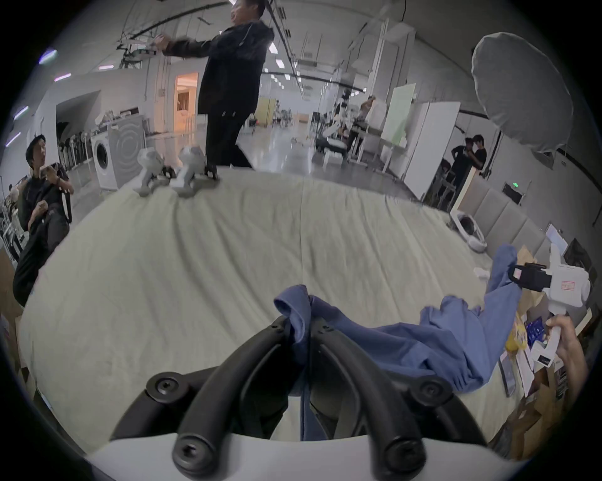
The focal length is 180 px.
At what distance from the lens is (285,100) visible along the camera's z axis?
194.48 inches

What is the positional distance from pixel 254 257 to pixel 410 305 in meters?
0.38

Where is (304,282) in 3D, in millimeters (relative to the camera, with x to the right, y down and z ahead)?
(7, 86, 361)

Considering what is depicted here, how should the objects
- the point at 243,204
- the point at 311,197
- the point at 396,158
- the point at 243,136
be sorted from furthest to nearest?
the point at 243,136, the point at 396,158, the point at 311,197, the point at 243,204

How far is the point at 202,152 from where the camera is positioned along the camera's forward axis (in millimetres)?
577

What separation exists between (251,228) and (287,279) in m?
0.18

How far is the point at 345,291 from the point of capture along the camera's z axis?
362 millimetres

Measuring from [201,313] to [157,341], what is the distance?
0.10 metres

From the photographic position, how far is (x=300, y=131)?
17.369 ft

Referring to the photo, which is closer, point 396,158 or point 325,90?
point 396,158

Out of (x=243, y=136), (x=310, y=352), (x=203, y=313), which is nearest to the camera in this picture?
(x=310, y=352)

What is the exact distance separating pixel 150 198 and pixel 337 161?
3.15m

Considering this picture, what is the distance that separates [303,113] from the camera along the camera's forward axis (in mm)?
5200

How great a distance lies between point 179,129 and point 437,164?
301.23 inches

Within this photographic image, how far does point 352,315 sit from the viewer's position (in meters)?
0.32

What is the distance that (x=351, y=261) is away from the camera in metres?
0.44

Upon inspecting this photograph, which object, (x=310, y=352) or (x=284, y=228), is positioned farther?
(x=284, y=228)

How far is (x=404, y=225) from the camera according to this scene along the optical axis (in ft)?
2.14

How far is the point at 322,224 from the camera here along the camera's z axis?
537 mm

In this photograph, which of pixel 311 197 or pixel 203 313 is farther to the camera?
pixel 311 197

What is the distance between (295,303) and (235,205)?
1.666 feet

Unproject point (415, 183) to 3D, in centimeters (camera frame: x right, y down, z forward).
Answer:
(200.0, -100.7, 259.9)

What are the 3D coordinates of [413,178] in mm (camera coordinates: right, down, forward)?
(2029, -1140, 2672)
